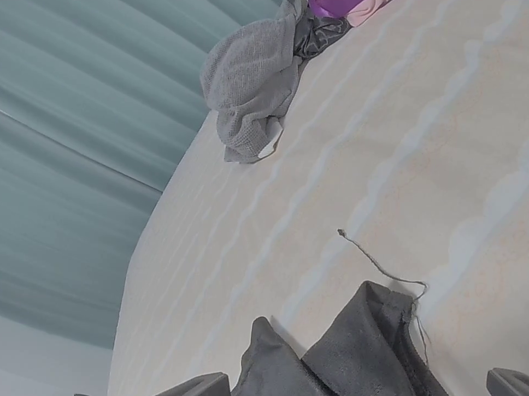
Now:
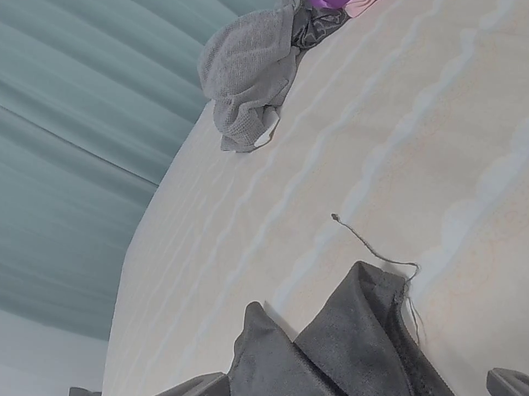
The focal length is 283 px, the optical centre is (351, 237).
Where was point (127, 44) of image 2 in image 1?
[130, 53]
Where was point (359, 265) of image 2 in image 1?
[366, 285]
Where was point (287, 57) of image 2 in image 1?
[289, 67]
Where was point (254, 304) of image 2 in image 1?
[261, 319]
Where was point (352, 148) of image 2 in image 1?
[357, 162]
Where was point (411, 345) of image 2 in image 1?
[419, 364]
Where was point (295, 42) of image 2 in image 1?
[297, 52]
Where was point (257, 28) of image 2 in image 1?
[259, 39]
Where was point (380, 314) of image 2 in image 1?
[388, 334]
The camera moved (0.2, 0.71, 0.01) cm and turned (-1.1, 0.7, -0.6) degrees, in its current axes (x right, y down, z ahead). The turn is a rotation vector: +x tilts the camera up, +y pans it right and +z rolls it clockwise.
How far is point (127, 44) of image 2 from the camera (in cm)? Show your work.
Same point in image 1: (130, 53)
Lens distortion: too large to triangulate
Depth by eye ≈ 93.5 cm
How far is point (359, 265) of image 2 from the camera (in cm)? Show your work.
Same point in image 1: (366, 285)
Lens distortion: small
With the camera's turn undone = (366, 285) rotated by (1.1, -0.7, 0.6) degrees = (362, 280)
Shift in y = 280 − 265 = 15 px
Pixels from centre = 280 − 237 = 43 px
Depth = (focal length × move down − pixels from centre × move ahead) / shift = (283 × 0.71 − 43 × 0.01) / 15 = (200.93 − 0.43) / 15 = 200.5 / 15 = 13.4 cm
